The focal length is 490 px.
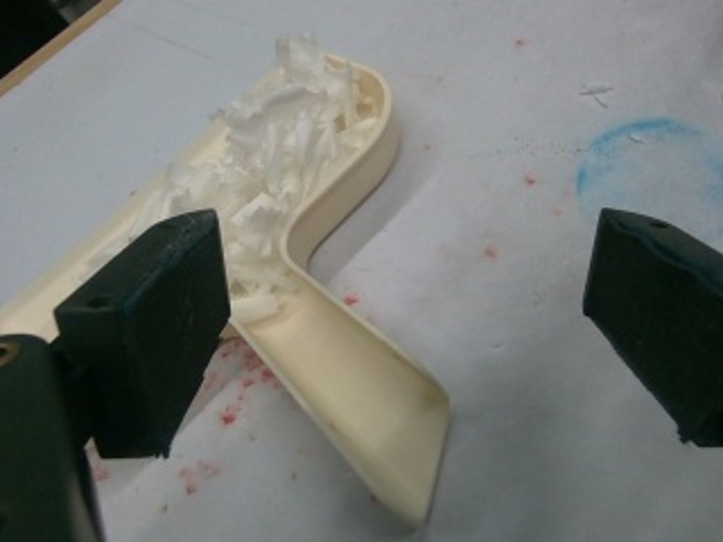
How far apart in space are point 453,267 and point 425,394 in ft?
0.129

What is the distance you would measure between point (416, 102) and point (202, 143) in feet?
0.329

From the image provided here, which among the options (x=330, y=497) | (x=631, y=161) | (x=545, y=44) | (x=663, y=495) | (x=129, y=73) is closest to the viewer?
(x=663, y=495)

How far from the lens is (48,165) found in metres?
0.269

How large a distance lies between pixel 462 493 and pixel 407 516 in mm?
14

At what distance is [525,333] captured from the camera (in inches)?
5.07

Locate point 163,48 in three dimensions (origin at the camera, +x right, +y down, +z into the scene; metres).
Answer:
(-0.119, -0.135, 0.298)

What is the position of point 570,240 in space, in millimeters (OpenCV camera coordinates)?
(60, -9, 138)

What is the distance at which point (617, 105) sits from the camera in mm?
158

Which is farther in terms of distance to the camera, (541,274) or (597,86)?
(597,86)

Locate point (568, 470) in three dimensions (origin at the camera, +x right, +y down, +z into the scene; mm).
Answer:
(47, 45, 109)

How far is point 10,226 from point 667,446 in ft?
0.948

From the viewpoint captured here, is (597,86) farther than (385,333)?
Yes

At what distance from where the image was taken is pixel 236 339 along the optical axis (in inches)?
6.35

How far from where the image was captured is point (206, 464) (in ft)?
0.463

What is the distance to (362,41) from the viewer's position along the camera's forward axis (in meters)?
0.228

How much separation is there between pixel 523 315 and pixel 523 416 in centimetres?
2.8

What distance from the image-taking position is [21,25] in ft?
4.483

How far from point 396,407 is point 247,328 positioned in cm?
5.7

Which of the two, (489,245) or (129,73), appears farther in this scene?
(129,73)

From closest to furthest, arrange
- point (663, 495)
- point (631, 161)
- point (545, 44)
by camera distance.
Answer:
point (663, 495), point (631, 161), point (545, 44)

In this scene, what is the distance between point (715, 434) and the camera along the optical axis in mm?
70

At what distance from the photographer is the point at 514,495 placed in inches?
4.33
